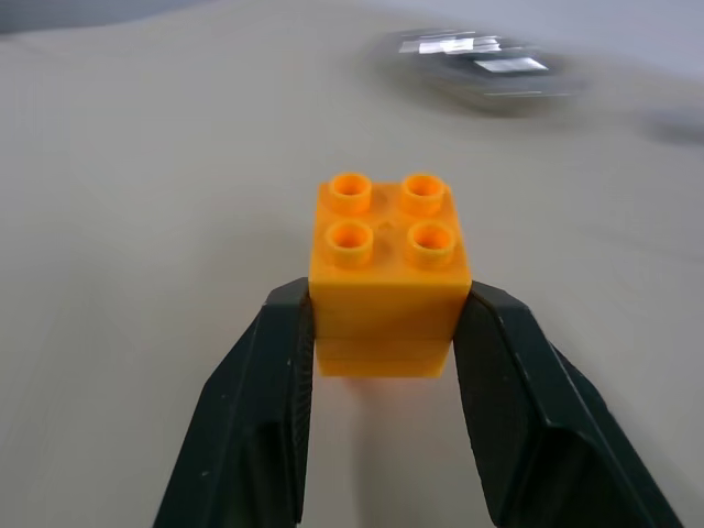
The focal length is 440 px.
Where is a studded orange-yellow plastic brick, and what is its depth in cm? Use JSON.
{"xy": [388, 270], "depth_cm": 8.6}
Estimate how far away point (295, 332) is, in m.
0.073
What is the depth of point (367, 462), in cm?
9.8
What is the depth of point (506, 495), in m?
0.067
